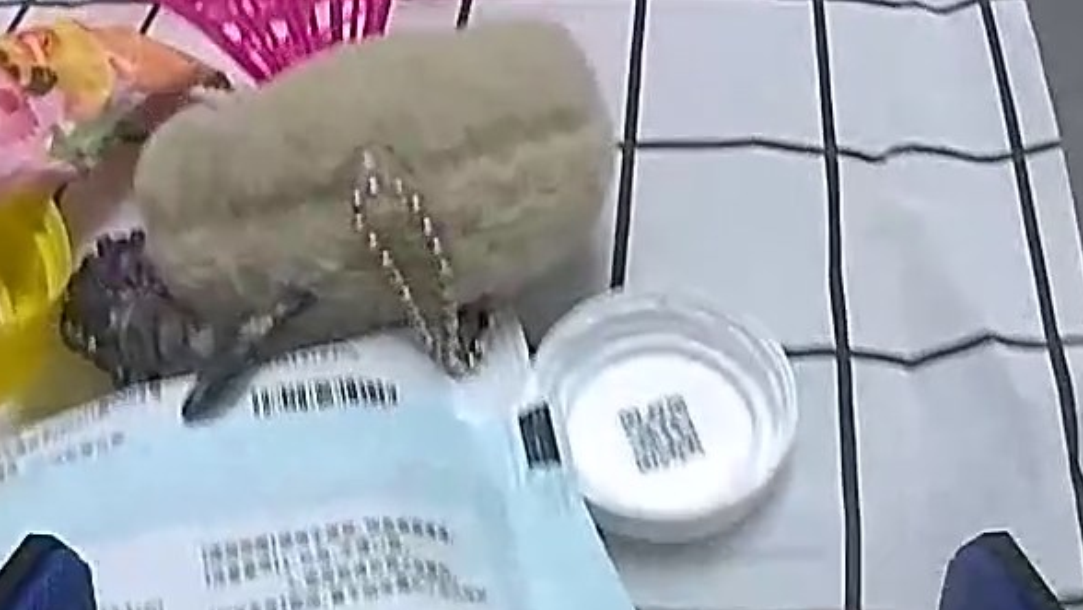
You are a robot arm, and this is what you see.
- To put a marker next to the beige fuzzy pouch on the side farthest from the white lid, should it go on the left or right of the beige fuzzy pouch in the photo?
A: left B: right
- A: left
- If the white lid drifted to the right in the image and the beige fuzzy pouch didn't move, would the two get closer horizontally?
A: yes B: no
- B: no
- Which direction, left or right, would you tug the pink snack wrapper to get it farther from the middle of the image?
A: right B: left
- B: left
